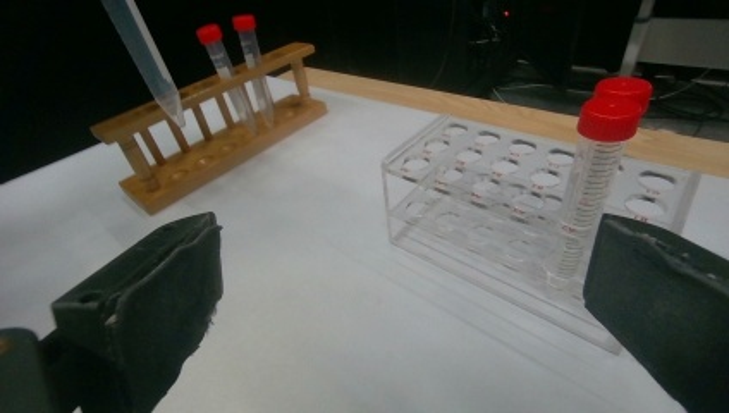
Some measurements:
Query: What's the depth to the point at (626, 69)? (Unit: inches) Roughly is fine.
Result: The point at (626, 69) sits about 54 inches away.
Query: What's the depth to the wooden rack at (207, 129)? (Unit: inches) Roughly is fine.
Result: The wooden rack at (207, 129) sits about 17 inches away.
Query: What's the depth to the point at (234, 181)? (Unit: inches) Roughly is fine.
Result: The point at (234, 181) sits about 15 inches away.
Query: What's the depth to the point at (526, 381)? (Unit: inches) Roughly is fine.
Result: The point at (526, 381) sits about 8 inches away.
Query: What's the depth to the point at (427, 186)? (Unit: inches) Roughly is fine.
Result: The point at (427, 186) sits about 9 inches away.
